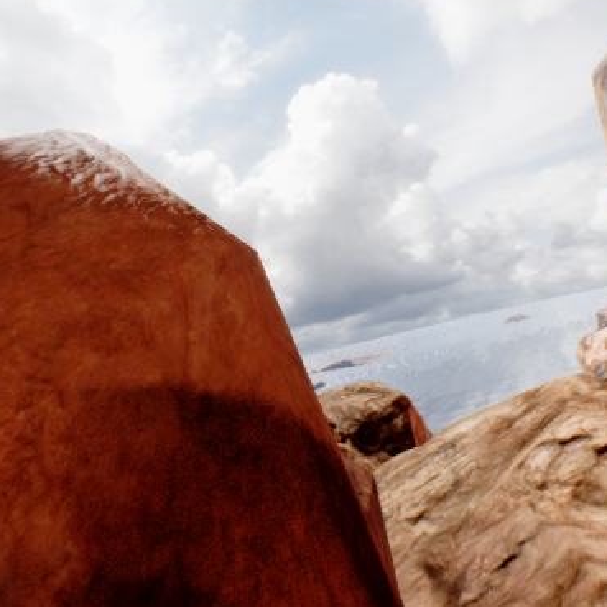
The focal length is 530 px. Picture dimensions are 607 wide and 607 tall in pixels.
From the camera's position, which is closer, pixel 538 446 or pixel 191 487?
pixel 191 487

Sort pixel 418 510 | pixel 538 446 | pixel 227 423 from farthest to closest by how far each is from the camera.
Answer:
pixel 418 510 > pixel 538 446 > pixel 227 423

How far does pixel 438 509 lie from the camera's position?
14678 millimetres

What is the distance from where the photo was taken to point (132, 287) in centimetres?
183

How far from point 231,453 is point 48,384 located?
589 mm

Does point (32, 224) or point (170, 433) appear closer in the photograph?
point (170, 433)

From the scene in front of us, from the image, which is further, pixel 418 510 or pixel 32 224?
pixel 418 510

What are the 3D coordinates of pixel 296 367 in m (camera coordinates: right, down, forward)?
(-0.03, 0.23, 2.01)

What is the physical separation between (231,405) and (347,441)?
87.1 ft

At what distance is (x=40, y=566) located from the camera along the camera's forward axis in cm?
137

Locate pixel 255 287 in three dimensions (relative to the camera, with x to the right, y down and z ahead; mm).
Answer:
(-195, -75, 2096)

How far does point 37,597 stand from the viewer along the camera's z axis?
4.38 feet

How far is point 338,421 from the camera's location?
1151 inches

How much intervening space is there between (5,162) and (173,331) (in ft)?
4.33

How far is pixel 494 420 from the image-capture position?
16.9 m

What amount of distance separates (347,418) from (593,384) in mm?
15198

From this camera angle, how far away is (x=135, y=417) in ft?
5.14

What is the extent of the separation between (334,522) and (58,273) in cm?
125

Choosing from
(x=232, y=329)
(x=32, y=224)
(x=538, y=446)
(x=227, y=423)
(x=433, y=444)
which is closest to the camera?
(x=227, y=423)

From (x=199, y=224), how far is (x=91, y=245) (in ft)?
1.48

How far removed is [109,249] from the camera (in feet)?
6.44

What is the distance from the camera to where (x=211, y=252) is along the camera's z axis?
2.03 m

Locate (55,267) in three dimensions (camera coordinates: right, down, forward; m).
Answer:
(-0.90, -0.14, 1.88)
